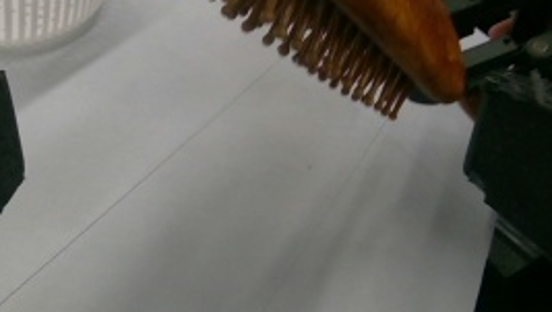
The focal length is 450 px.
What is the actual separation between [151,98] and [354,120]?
0.156 meters

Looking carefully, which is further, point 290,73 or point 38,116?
point 290,73

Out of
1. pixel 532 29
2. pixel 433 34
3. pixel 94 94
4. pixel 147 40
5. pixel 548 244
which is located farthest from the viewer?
pixel 147 40

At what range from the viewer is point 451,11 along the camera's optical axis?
203 mm

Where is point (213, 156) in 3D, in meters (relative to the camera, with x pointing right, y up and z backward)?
(-0.038, 0.000, -0.269)

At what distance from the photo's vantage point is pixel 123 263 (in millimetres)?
212

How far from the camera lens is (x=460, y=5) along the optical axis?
20.4cm

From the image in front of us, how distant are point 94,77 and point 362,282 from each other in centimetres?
20.0

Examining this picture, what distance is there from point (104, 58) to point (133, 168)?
7.9cm

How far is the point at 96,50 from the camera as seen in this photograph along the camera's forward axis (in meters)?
0.267

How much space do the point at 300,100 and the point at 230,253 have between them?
136 millimetres

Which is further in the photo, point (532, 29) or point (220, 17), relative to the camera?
point (220, 17)

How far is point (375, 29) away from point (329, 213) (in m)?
0.183

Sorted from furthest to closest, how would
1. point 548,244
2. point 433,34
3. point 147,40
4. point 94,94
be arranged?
point 147,40, point 94,94, point 433,34, point 548,244

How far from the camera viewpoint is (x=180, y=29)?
0.311m

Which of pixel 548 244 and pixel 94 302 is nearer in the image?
pixel 548 244

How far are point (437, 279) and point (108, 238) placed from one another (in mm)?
207

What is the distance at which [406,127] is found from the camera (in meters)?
0.373

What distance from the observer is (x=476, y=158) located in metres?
0.091

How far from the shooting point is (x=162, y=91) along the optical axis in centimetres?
27.5

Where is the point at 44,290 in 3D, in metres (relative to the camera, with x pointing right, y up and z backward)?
(-0.102, -0.060, -0.189)

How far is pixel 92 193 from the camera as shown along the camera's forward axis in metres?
0.221

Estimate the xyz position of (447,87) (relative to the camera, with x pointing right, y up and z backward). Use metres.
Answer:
(0.051, 0.021, -0.143)
